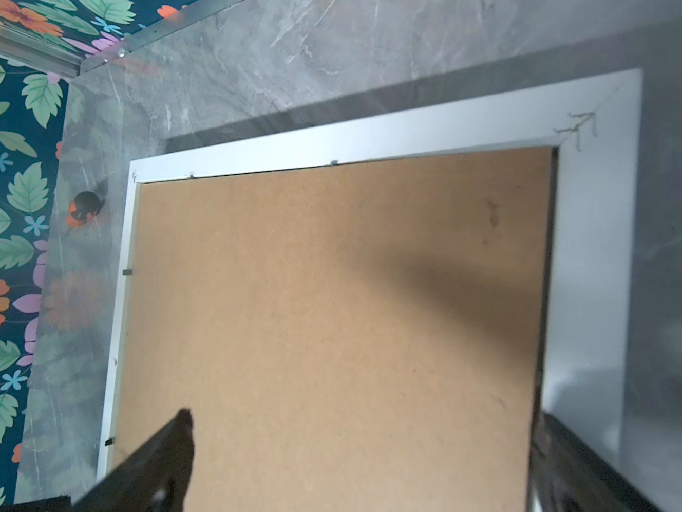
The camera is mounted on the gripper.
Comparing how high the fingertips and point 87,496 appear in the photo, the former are higher.
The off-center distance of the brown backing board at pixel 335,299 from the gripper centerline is 0.9 cm to the left.
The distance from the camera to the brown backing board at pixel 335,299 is 15.4 cm.
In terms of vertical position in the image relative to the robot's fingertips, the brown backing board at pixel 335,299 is further up.
